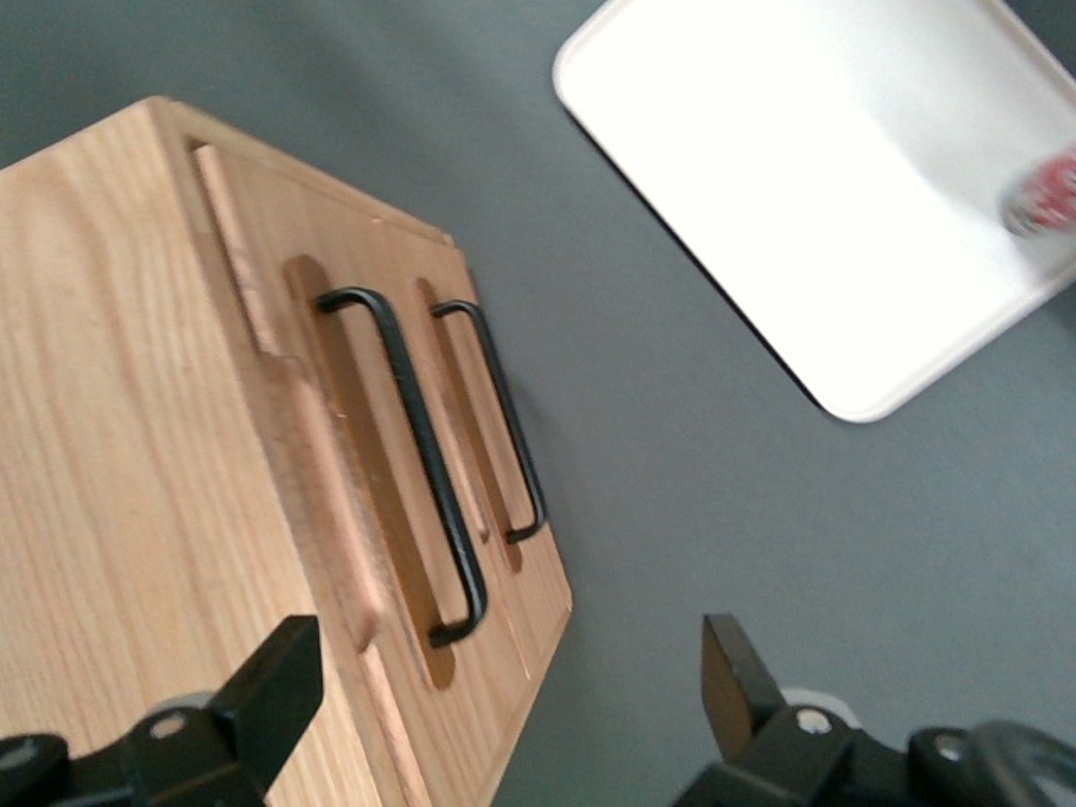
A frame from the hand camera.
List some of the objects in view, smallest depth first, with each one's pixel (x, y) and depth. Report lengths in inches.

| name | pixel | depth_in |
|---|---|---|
| wooden cabinet | [242, 389] | 9.4 |
| white tray | [839, 168] | 19.3 |

